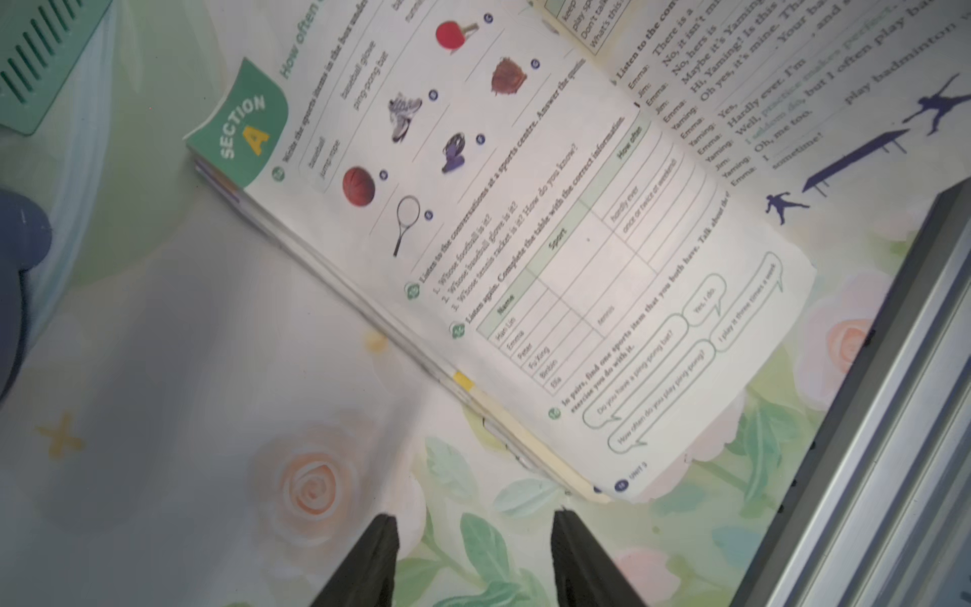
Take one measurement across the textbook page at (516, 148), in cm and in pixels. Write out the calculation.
Actual size: about 14.9 cm
Endpoints: (379, 304), (591, 63)
Apparent size = sqrt((591 - 379)^2 + (304 - 63)^2) = 321 px
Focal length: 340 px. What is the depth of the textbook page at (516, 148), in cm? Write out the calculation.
Distance from the camera = focal length * actual size / apparent size = 340 * 14.9 / 321 = 15.8 cm
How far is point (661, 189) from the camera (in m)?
0.160
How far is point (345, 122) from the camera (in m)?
0.165
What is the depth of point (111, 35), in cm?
16.0
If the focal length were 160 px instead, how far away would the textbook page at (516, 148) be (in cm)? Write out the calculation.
Distance from the camera = focal length * actual size / apparent size = 160 * 14.9 / 321 = 7.4 cm
